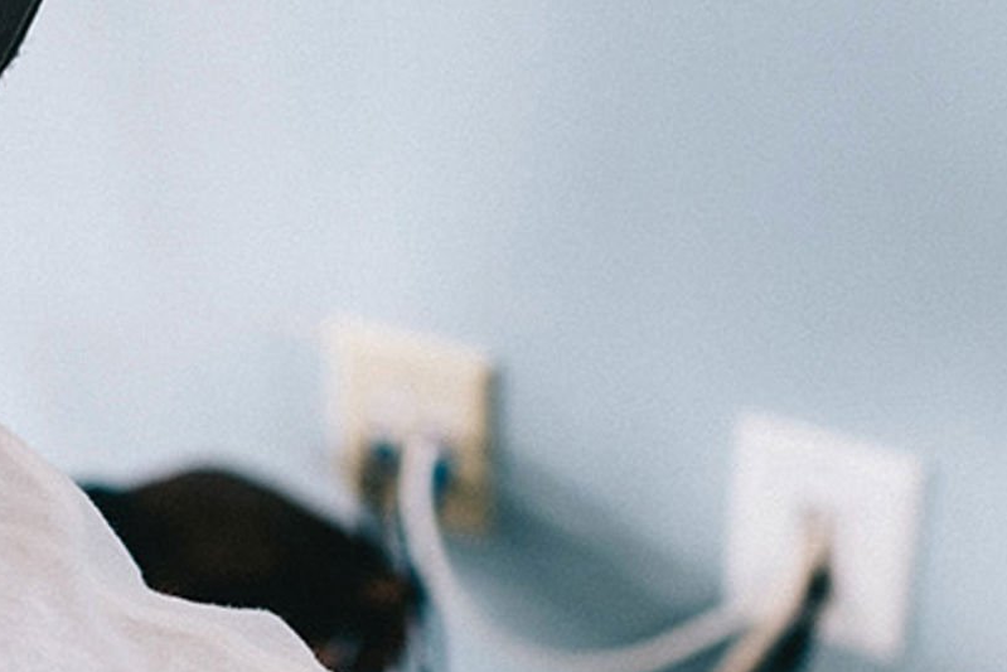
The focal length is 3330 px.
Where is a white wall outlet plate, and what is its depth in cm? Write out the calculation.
Pixel: (848, 515)
Opposite edges: (745, 415), (903, 641)
Size in pixels = sqrt((903 - 745)^2 + (641 - 415)^2) = 276 px
Actual size ≈ 14.0 cm
Depth = focal length * actual size / size in pixels = 3330 * 14.0 / 276 = 168.9 cm
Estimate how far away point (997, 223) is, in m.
1.558
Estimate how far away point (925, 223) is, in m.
1.575
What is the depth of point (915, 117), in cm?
154.5
